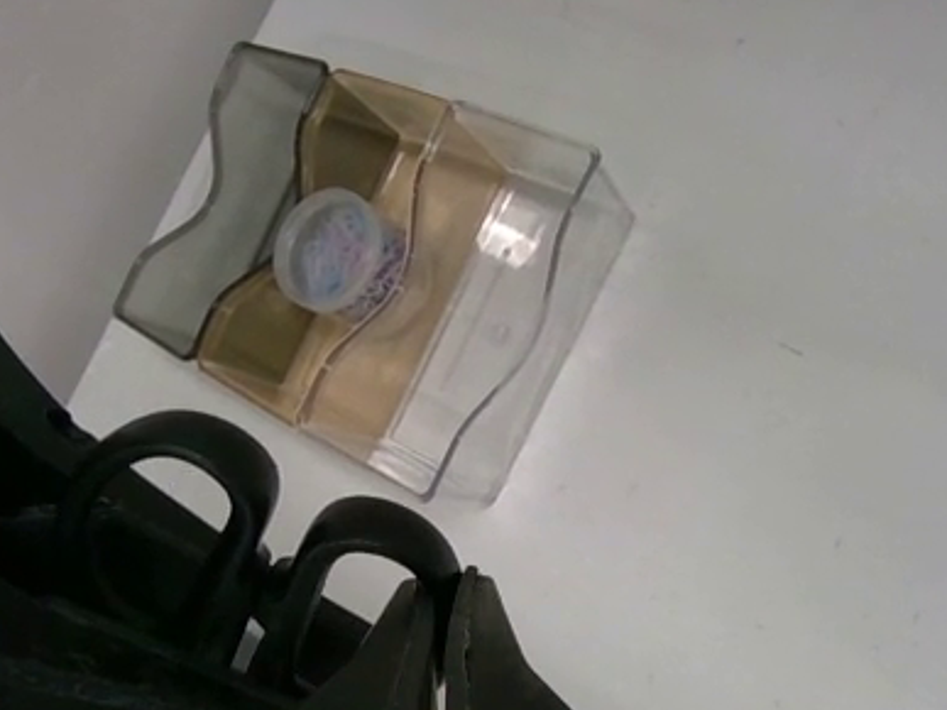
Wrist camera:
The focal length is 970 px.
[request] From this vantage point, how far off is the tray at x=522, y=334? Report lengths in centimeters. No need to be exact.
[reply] 46
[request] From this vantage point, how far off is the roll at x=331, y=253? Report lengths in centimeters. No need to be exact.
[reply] 46
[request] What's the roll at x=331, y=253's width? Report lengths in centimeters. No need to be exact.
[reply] 7
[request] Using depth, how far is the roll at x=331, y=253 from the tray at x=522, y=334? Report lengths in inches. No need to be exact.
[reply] 4
